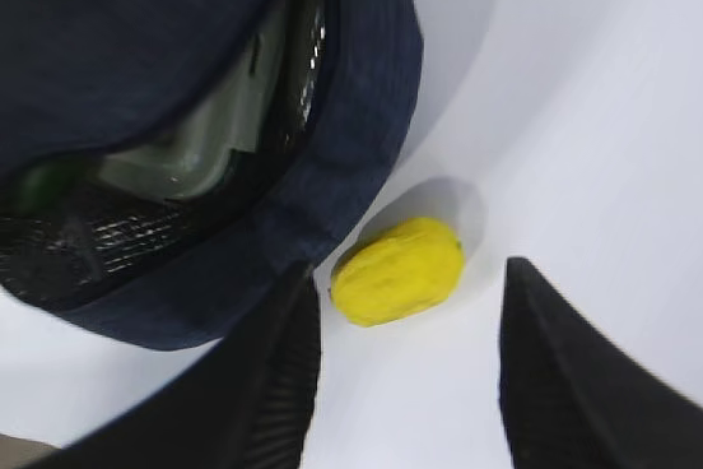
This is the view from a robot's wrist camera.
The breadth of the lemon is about four centimetres.
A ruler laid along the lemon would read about seven centimetres.
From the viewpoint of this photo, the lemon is thirty centimetres away.
